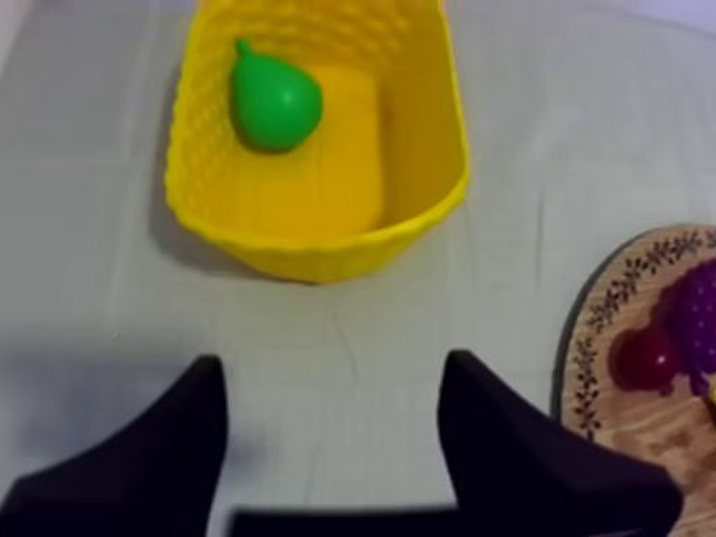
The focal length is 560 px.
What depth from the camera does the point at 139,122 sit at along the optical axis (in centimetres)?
46.2

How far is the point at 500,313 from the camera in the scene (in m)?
0.436

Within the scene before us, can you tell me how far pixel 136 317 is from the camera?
0.411 m

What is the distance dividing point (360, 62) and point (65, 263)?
310mm

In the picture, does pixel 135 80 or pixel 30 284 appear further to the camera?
pixel 135 80

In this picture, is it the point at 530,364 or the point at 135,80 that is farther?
the point at 135,80

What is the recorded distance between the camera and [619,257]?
17.23 inches

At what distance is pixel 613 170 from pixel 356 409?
32.5 cm

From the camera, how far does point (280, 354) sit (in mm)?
412

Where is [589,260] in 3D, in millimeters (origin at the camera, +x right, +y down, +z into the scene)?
(202, -7, 451)

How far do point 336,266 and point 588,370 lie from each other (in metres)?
0.220

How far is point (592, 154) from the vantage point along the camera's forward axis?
0.487 metres

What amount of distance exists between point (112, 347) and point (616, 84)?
0.546 meters

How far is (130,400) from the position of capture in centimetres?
38.9

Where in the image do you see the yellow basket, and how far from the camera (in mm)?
[317, 243], 314 mm

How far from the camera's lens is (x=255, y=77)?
1.330 ft

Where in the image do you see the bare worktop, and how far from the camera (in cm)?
[62,286], 41.4 cm

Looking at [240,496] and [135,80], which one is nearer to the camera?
[240,496]

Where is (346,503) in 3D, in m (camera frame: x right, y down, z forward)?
(-0.007, 0.172, 0.380)
